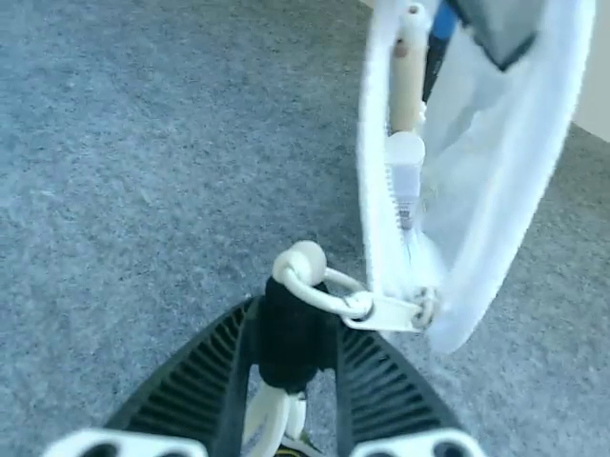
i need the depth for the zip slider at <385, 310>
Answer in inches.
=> 4.6 in.
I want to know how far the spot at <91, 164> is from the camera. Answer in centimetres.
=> Roughly 29.0 cm from the viewpoint.
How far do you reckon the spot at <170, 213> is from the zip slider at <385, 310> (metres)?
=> ~0.197 m
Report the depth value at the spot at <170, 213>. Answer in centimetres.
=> Estimated at 27.5 cm.
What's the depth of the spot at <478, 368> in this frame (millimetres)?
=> That's 244 mm.
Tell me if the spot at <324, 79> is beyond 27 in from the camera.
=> No
